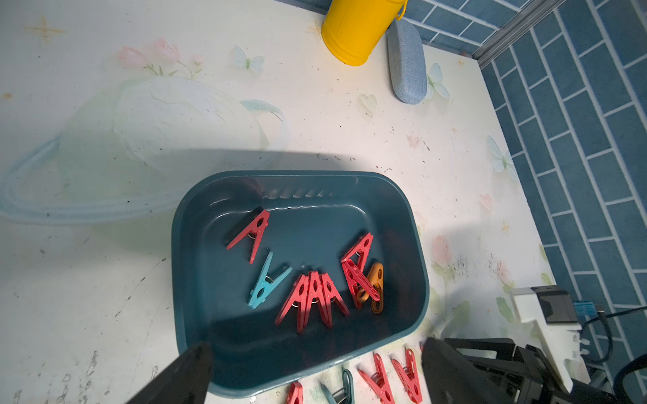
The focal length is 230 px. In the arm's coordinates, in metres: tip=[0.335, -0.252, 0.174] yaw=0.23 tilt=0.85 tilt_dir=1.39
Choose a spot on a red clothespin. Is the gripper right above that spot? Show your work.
Red clothespin: at (254, 229)
Spot straight below the gripper: (254, 309)
Error right in the picture ≈ -0.006 m
Error up in the picture ≈ 0.075 m
Picture right, in the arm's axes = (cos(yaw), sin(yaw)) = (cos(0.23), sin(0.23)) = (0.974, 0.228)
Picture up, in the arm's axes = (-sin(yaw), cos(yaw)) = (-0.228, 0.974)
Move = error right × picture right + error up × picture up = -0.006 × (0.974, 0.228) + 0.075 × (-0.228, 0.974) = (-0.023, 0.072) m
Goal = tip + move = (0.335, -0.252) + (-0.023, 0.072) = (0.312, -0.180) m
Length of the move = √((-0.023)² + 0.072²) = 0.076 m
Lined up (within 0.02 m)? 0.076 ≥ 0.02, so no
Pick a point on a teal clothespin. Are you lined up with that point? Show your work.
Teal clothespin: at (264, 288)
Spot straight below the gripper: (254, 309)
Error right in the picture ≈ 0.007 m
Error up in the picture ≈ 0.019 m
Picture right, in the arm's axes = (cos(yaw), sin(yaw)) = (cos(0.23), sin(0.23)) = (0.974, 0.228)
Picture up, in the arm's axes = (-sin(yaw), cos(yaw)) = (-0.228, 0.974)
Move = error right × picture right + error up × picture up = 0.007 × (0.974, 0.228) + 0.019 × (-0.228, 0.974) = (0.002, 0.020) m
Goal = tip + move = (0.335, -0.252) + (0.002, 0.020) = (0.337, -0.232) m
Length of the move = √(0.002² + 0.020²) = 0.02010 m
Lined up (within 0.02 m)? 0.02010 ≥ 0.02, so no
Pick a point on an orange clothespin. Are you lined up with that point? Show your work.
Orange clothespin: at (376, 275)
Spot straight below the gripper: (254, 309)
Error right in the picture ≈ 0.142 m
Error up in the picture ≈ 0.032 m
Picture right, in the arm's axes = (cos(yaw), sin(yaw)) = (cos(0.23), sin(0.23)) = (0.974, 0.228)
Picture up, in the arm's axes = (-sin(yaw), cos(yaw)) = (-0.228, 0.974)
Move = error right × picture right + error up × picture up = 0.142 × (0.974, 0.228) + 0.032 × (-0.228, 0.974) = (0.131, 0.064) m
Goal = tip + move = (0.335, -0.252) + (0.131, 0.064) = (0.466, -0.188) m
Length of the move = √(0.131² + 0.064²) = 0.146 m
Lined up (within 0.02 m)? 0.146 ≥ 0.02, so no
